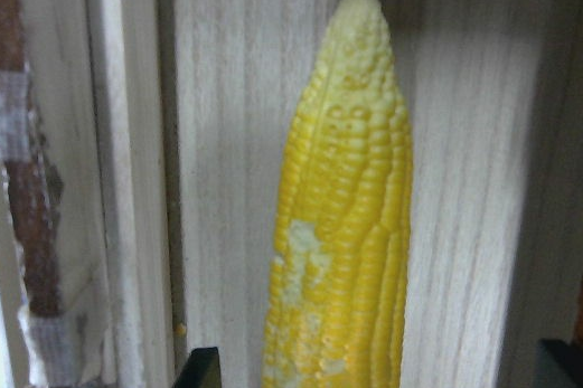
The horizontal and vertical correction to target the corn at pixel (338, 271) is 0.5 in left and 1.3 in up.
